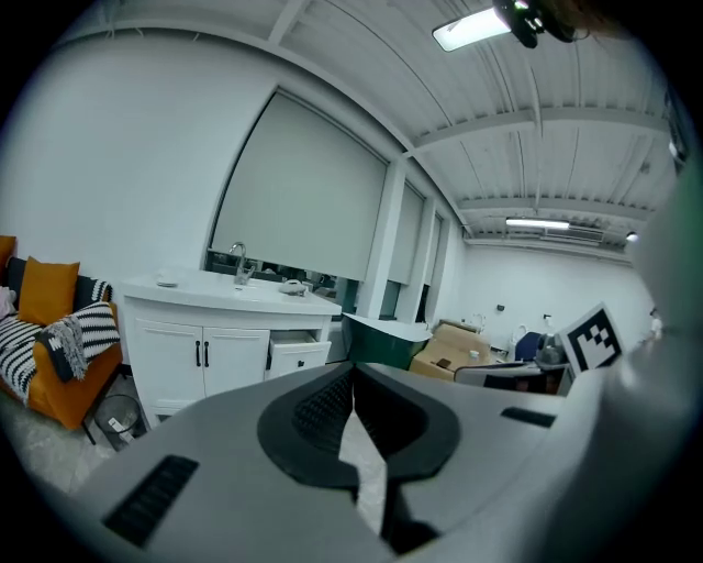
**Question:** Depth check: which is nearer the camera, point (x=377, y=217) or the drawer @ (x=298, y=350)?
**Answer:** The drawer @ (x=298, y=350) is closest.

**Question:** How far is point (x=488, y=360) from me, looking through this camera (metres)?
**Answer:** Around 1.146 m.

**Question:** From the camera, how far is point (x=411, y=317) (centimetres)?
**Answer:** I'd say 257.8 cm.

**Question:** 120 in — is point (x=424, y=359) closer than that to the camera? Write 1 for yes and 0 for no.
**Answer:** 1

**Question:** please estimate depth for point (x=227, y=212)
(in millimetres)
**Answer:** Close to 1030 mm.

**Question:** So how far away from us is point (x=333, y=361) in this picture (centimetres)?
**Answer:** Looks like 163.7 cm.

